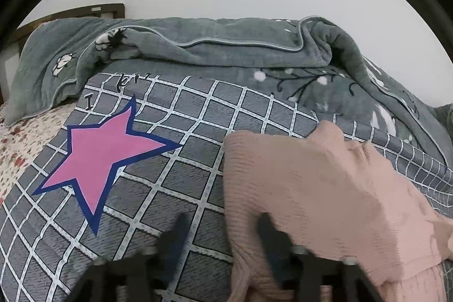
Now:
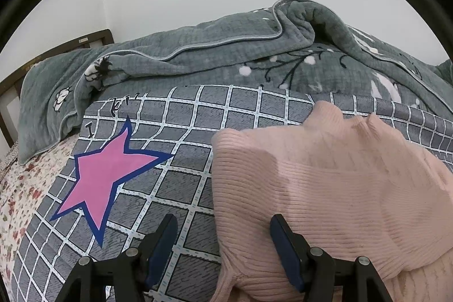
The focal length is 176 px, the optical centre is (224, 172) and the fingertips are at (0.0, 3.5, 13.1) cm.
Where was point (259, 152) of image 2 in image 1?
[270, 158]
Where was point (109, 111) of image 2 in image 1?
[115, 85]
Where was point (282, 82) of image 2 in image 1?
[292, 95]
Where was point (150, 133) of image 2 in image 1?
[156, 117]
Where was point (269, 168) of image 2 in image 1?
[278, 176]
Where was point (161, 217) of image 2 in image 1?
[168, 209]
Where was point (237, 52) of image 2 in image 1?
[256, 56]
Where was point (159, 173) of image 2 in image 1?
[166, 161]
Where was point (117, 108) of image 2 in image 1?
[124, 84]
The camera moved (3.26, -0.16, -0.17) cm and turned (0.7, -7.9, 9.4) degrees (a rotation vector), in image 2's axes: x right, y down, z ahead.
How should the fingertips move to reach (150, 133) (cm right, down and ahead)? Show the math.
In image 1: (156, 117)
Lens distortion: small
Corrected for the turn = (156, 117) rotated by (-0.7, 7.9, -9.4) degrees = (175, 131)
Parallax in x = 175 - 150 = 25 px
Pixels from centre = 175 - 224 = -49 px
Depth = (focal length * move right - pixels from centre * move ahead) / parallax = (176 * 3.26 - (-49) * (-0.17)) / 25 = (573.76 - 8.33) / 25 = 565.43 / 25 = 22.6 cm
Right of the camera ≈ -10.3 cm
Down from the camera ≈ -5.5 cm
From the fingertips = (right, down, depth) - fingertips = (-10.3, -5.5, 22.6) - (0.0, 3.5, 13.1) = (-10.3, -9.0, 9.5) cm
Between the fingers? no
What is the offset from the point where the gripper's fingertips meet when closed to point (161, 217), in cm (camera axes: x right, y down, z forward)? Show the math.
In image 1: (168, 209)
Lens distortion: small
Corrected for the turn = (168, 209) rotated by (-0.7, 7.9, -9.4) degrees = (200, 217)
Parallax in x = 200 - 161 = 39 px
Pixels from centre = 200 - 224 = -24 px
Depth = (focal length * move right - pixels from centre * move ahead) / parallax = (176 * 3.26 - (-24) * (-0.17)) / 39 = (573.76 - 4.08) / 39 = 569.68 / 39 = 14.6 cm
Right of the camera ≈ -5.6 cm
Down from the camera ≈ 4.0 cm
From the fingertips = (right, down, depth) - fingertips = (-5.6, 4.0, 14.6) - (0.0, 3.5, 13.1) = (-5.6, 0.5, 1.5) cm
Between the fingers? no
